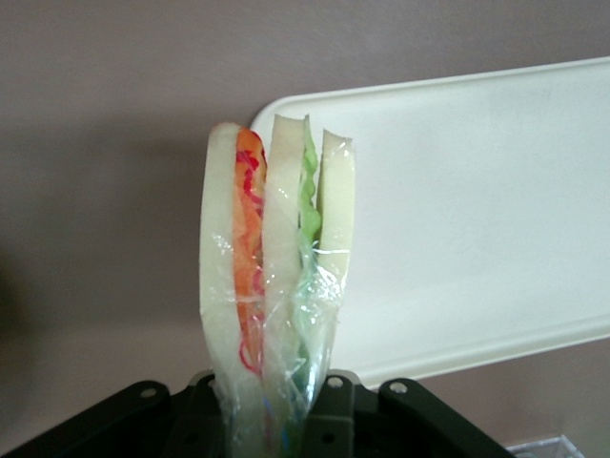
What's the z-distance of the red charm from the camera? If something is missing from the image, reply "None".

None

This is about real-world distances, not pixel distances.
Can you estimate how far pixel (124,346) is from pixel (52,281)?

7.6 cm

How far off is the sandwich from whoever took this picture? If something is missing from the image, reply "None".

11.3 cm

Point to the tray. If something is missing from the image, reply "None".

(477,209)

